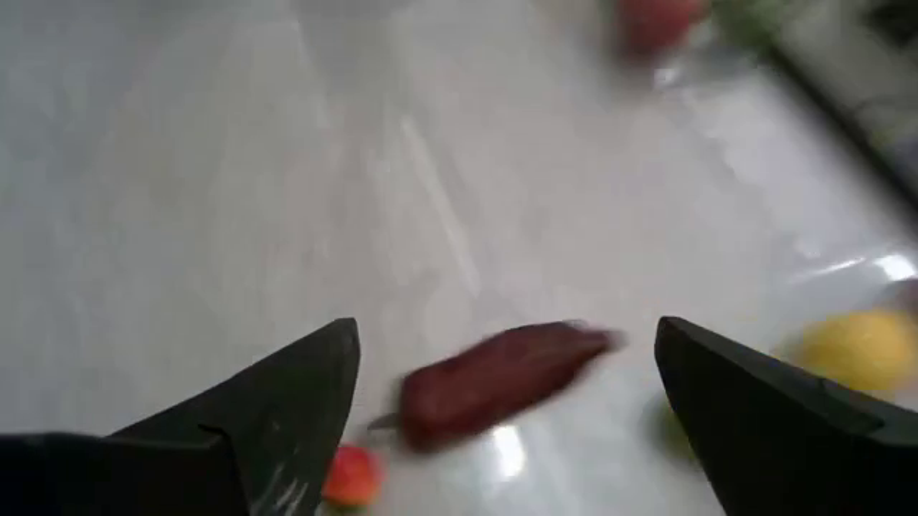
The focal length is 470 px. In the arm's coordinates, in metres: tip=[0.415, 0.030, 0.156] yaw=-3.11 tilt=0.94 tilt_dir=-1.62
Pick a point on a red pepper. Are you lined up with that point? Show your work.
Red pepper: pixel (464, 393)
Spot straight below the gripper: (451, 460)
Gap right in the image ≈ 0.002 m
Gap up in the image ≈ 0.024 m
Image right, in the arm's axes = (cos(yaw), sin(yaw)) = (cos(-3.11), sin(-3.11)) = (-1.000, -0.032)
Image up, in the arm's axes = (-sin(yaw), cos(yaw)) = (0.032, -1.000)
Move = gap right × image right + gap up × image up = 0.002 × (-1.000, -0.032) + 0.024 × (0.032, -1.000) = (-0.001, -0.024) m
Goal = tip + move = (0.415, 0.030) + (-0.001, -0.024) = (0.414, 0.006) m
Length of the move = √((-0.001)² + (-0.024)²) = 0.024 m
Lined up (within 0.02 m)? 0.024 ≥ 0.02, so no
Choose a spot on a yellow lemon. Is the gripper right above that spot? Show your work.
Yellow lemon: pixel (855, 350)
Spot straight below the gripper: (451, 460)
Gap right in the image ≈ 0.215 m
Gap up in the image ≈ 0.053 m
Image right, in the arm's axes = (cos(yaw), sin(yaw)) = (cos(-3.11), sin(-3.11)) = (-1.000, -0.032)
Image up, in the arm's axes = (-sin(yaw), cos(yaw)) = (0.032, -1.000)
Move = gap right × image right + gap up × image up = 0.215 × (-1.000, -0.032) + 0.053 × (0.032, -1.000) = (-0.213, -0.060) m
Goal = tip + move = (0.415, 0.030) + (-0.213, -0.060) = (0.202, -0.030) m
Length of the move = √((-0.213)² + (-0.060)²) = 0.221 m
Lined up (within 0.02 m)? 0.221 ≥ 0.02, so no
